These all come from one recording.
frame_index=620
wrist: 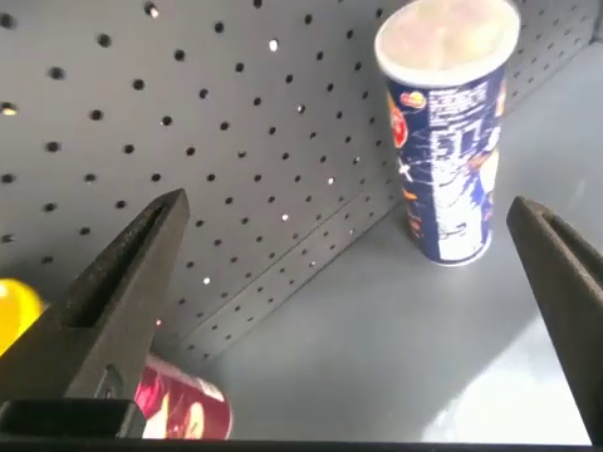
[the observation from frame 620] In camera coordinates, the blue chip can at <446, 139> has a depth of two hundred twenty-five millimetres.
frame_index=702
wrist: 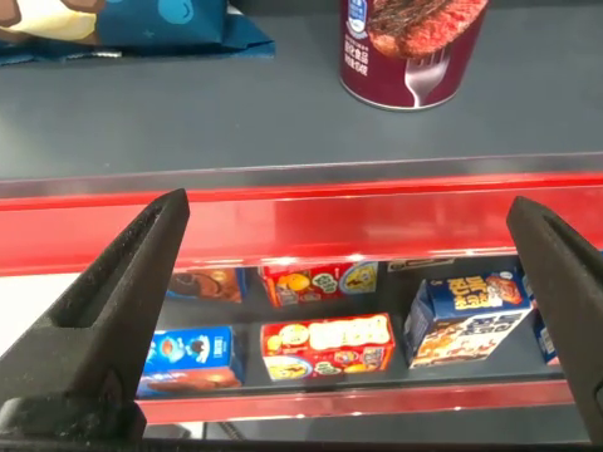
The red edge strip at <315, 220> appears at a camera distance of one hundred ninety-eight millimetres.
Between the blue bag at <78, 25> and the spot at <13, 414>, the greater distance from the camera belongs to the blue bag at <78, 25>.
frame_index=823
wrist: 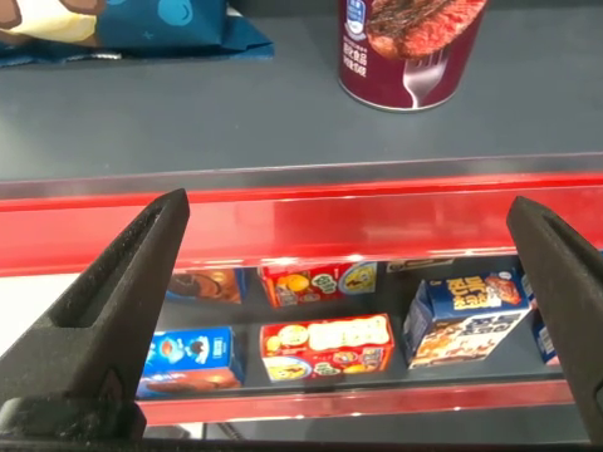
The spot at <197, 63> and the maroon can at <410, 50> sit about one hundred twenty-four millimetres from each other.
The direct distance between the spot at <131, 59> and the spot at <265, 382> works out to three hundred eighty-five millimetres.
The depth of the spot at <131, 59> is two hundred forty-six millimetres.
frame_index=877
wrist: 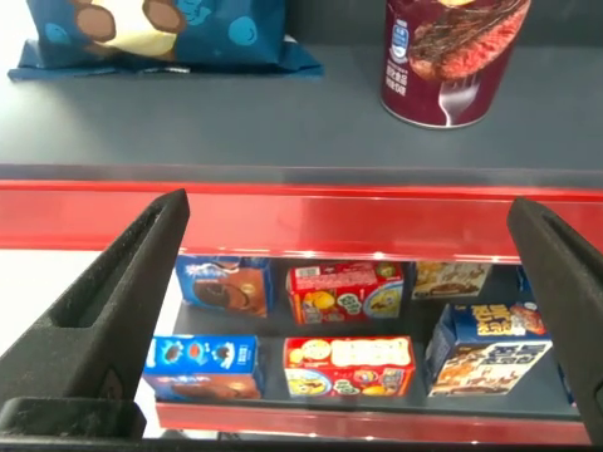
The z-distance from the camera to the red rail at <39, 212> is two hundred thirty-two millimetres.
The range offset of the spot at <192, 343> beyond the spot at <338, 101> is two hundred twenty millimetres.
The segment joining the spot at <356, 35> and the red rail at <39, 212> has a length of two hundred thirty-seven millimetres.
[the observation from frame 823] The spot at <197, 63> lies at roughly two hundred forty-one millimetres from the camera.
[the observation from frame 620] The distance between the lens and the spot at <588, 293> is eighty-five millimetres.
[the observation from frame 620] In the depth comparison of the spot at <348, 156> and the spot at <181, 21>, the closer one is the spot at <181, 21>.
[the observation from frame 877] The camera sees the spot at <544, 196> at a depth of two hundred five millimetres.
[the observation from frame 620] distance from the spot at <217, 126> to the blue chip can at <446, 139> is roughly one hundred thirty-one millimetres
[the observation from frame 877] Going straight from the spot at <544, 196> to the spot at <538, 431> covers four hundred ten millimetres.
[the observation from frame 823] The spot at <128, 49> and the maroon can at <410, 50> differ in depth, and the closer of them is the maroon can at <410, 50>.
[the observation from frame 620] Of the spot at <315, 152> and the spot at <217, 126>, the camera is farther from the spot at <315, 152>.
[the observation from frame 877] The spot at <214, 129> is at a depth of two hundred forty-one millimetres.
